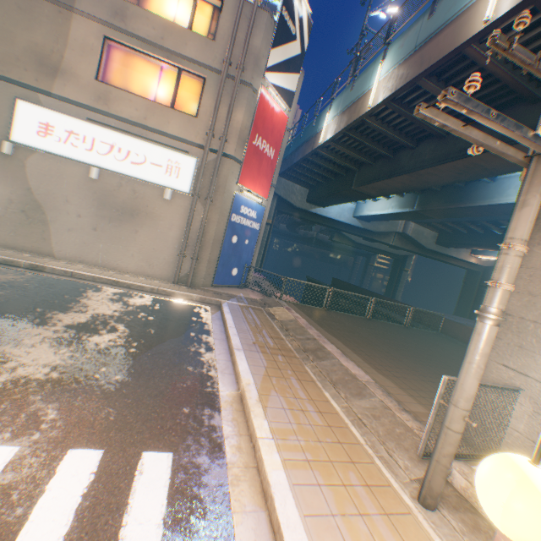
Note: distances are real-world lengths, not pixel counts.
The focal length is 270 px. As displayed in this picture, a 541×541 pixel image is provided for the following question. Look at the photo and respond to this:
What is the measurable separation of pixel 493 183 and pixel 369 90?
29.5 ft

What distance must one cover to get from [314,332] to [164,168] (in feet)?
27.7

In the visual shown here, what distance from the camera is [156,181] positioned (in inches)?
421

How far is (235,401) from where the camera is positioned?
4.62 m

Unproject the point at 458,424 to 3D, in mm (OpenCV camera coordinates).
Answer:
(2114, 1734, 3041)

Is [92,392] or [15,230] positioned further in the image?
[15,230]

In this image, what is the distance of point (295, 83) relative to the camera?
44.9 feet

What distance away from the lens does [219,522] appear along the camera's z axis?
2621 mm

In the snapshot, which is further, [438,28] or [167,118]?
[167,118]

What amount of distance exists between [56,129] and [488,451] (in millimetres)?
14501

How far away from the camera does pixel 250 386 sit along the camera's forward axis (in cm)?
483

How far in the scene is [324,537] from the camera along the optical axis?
2533 mm

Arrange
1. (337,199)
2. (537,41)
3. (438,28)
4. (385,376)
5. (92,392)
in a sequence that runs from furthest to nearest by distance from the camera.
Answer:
(337,199), (438,28), (537,41), (385,376), (92,392)

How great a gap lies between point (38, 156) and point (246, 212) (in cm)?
808

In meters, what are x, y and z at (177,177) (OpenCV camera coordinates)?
(-3.74, -3.71, 10.84)

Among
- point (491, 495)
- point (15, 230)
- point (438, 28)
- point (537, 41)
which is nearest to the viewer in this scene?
point (491, 495)

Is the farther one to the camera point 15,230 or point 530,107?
point 15,230

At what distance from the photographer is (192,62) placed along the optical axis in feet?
34.8

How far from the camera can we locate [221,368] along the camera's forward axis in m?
5.61

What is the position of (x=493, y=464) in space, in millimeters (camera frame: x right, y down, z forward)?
(844, 735, 1025)

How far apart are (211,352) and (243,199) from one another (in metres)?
8.29

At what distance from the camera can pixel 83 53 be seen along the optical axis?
972 cm

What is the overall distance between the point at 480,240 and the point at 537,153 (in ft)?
96.9
